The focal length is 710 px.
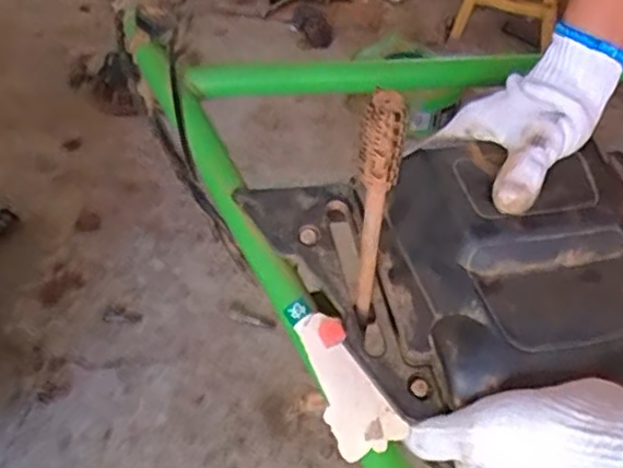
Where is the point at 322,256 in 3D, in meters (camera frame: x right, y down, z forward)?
(0.008, 0.015, 0.463)

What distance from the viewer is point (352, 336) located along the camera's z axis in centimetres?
43.7

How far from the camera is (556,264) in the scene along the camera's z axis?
43.1 centimetres

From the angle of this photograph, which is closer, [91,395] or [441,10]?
[91,395]

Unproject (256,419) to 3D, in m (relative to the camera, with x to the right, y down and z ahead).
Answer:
(-0.069, 0.235, 0.899)

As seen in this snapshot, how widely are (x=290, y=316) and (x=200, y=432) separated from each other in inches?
19.26

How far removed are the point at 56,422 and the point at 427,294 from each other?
0.614m

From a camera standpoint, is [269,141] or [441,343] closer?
[441,343]

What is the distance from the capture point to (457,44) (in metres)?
1.529

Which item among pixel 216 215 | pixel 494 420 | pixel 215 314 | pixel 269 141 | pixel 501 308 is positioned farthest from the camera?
pixel 269 141

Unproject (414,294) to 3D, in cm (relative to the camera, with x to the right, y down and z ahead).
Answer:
(6.4, 3.8, 43.4)

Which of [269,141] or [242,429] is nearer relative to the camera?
[242,429]

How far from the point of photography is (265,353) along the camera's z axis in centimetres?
96.5

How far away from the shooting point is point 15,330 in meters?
0.970

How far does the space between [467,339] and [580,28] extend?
21.9 cm

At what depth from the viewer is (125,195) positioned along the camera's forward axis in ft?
3.819

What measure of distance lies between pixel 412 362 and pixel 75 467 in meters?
0.567

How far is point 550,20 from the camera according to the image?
143.8 cm

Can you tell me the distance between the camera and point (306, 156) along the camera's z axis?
1291mm

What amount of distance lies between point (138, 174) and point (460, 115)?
0.806 meters

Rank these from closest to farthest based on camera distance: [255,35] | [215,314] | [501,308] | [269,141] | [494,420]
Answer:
[494,420], [501,308], [215,314], [269,141], [255,35]

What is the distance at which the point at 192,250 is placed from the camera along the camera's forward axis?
3.554ft

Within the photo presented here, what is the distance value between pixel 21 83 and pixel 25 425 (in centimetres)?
68.8
